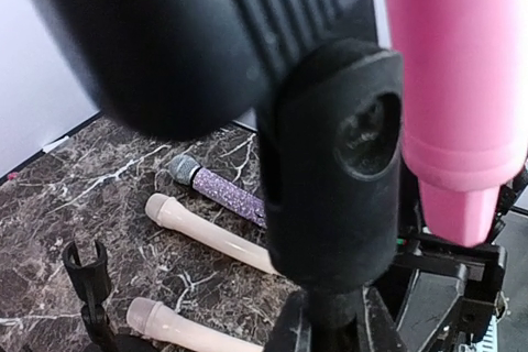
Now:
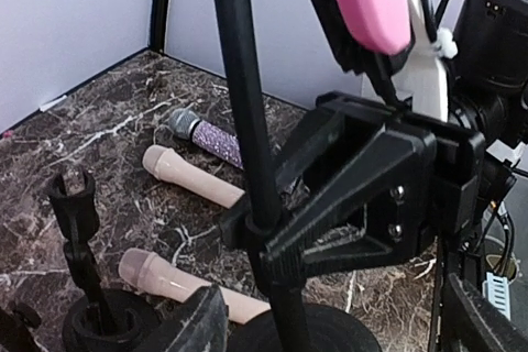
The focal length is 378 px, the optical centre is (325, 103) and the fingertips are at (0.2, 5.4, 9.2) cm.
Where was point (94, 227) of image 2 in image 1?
[107, 290]
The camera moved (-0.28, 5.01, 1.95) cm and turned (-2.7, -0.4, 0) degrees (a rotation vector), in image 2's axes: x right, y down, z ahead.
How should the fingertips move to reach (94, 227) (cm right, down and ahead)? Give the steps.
In image 1: (107, 290)
Lens distortion: too large to triangulate
Depth by eye ≈ 24.8 cm
Right of the camera ≈ -18.2 cm
Down from the camera ≈ 9.7 cm
From the fingertips = (right, down, depth) - fingertips = (-18.2, 9.7, 24.8) - (0.2, 5.4, 9.2) = (-18.4, 4.3, 15.6) cm
If I closed now, would that point be between the fingertips? no
